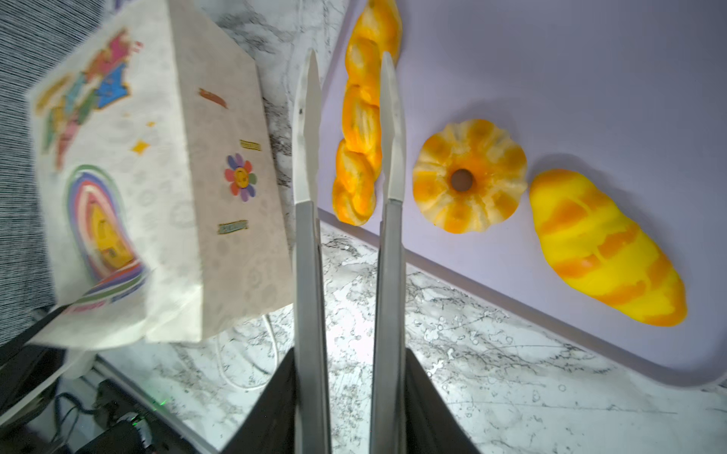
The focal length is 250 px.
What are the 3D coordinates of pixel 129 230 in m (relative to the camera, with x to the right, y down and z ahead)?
(-0.158, 0.008, 0.179)

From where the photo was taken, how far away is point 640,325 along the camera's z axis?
0.20m

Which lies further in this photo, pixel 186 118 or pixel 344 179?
pixel 344 179

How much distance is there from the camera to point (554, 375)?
0.737ft

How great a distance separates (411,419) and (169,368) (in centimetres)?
43.8

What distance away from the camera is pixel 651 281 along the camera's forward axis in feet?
0.57

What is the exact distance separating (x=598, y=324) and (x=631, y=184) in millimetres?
111

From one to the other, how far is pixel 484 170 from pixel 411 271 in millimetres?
115

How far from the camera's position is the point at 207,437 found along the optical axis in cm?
35.0

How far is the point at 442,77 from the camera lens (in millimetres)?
246

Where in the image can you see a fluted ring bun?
(470,177)

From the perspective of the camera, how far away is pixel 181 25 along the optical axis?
204 mm

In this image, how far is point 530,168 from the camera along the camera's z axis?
0.23 m

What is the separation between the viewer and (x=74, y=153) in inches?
8.16

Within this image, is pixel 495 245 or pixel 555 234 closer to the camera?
pixel 555 234

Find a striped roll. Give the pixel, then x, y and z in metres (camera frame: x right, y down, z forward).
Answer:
[606,252], at (0.180, 0.022, 0.180)

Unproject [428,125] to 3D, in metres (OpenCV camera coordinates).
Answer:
(0.075, -0.086, 0.251)

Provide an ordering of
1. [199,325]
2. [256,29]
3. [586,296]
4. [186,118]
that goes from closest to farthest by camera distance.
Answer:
1. [199,325]
2. [186,118]
3. [586,296]
4. [256,29]

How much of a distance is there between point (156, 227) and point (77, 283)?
12.6 centimetres

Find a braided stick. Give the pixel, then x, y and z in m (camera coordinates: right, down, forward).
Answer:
[360, 117], at (0.007, -0.090, 0.243)
